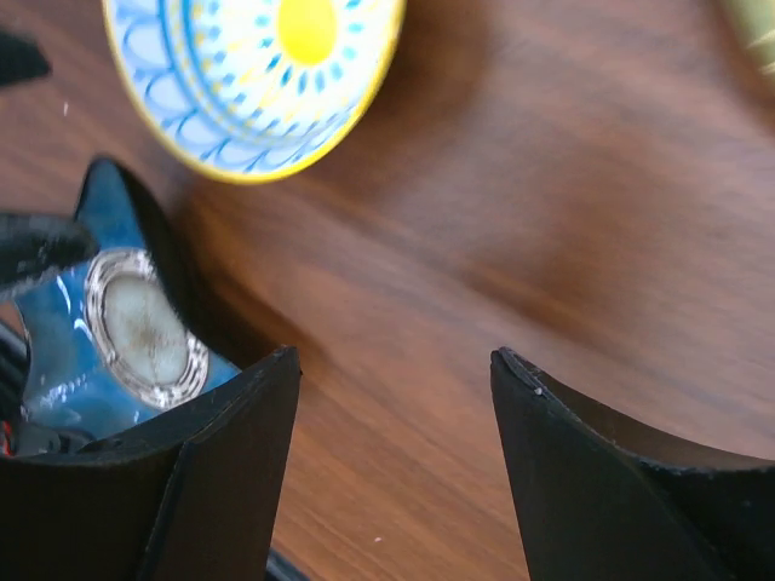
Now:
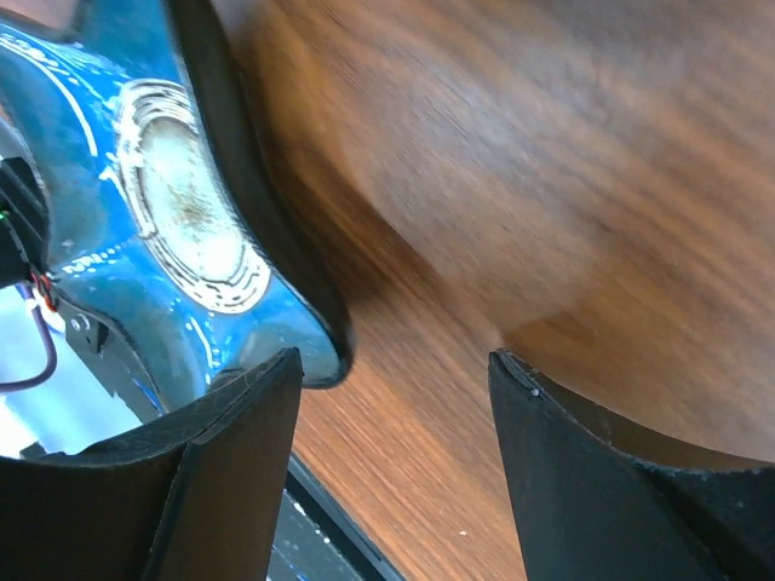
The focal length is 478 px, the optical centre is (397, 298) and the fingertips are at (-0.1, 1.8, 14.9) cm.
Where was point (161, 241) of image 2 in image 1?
[122, 363]
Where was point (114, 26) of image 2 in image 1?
[95, 219]
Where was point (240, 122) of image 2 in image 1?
[180, 267]
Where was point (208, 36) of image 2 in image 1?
[158, 221]
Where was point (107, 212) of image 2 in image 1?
[76, 350]
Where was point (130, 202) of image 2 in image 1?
[95, 339]
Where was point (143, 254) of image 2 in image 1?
[106, 377]
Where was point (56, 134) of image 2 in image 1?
[41, 297]
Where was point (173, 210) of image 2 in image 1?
[132, 337]
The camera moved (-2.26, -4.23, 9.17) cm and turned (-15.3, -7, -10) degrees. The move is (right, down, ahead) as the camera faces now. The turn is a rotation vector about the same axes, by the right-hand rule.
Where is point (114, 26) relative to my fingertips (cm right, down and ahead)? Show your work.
Match in image 1: (95, 219)
Lens distortion: small
Without the rotation = (95, 219) rotated by (15.3, 7, 10) degrees = (176, 39)
Disparity in x = 176 − 114 = 62 px
Pixels from centre = 176 − 397 = -221 px
Depth = (focal length × move right − pixels from centre × move ahead) / disparity = (478 × (-2.26) − (-221) × 9.17) / 62 = (-1080.28 − (-2026.57)) / 62 = 946.29 / 62 = 15.3 cm
Right of the camera ≈ -9.2 cm
Down from the camera ≈ -8.9 cm
From the fingertips = (right, down, depth) − fingertips = (-9.2, -8.9, 15.3) − (-0.1, 1.8, 14.9) = (-9.1, -10.7, 0.4) cm
Would the fingertips close on that exact spot? no
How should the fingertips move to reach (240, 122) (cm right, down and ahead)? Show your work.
Match in image 1: (180, 267)
Lens distortion: small
Without the rotation = (180, 267) rotated by (15.3, 7, 10) degrees = (256, 105)
Disparity in y = 105 − 122 = -17 px
Pixels from centre = 105 − 298 = -193 px
Depth = (focal length × move down − pixels from centre × move ahead) / disparity = (478 × (-4.23) − (-193) × 9.17) / (-17) = (-2021.94 − (-1769.81)) / (-17) = -252.13 / (-17) = 14.8 cm
Right of the camera = (x − centre x) × depth / focal length = (240 − 397) × 14.8 / 478 = -4.9 cm
Down from the camera = (y − centre y) × depth / focal length = (122 − 298) × 14.8 / 478 = -5.4 cm
From the fingertips = (right, down, depth) − fingertips = (-4.9, -5.4, 14.8) − (-0.1, 1.8, 14.9) = (-4.8, -7.2, -0.1) cm
Would the fingertips close on that exact spot? no
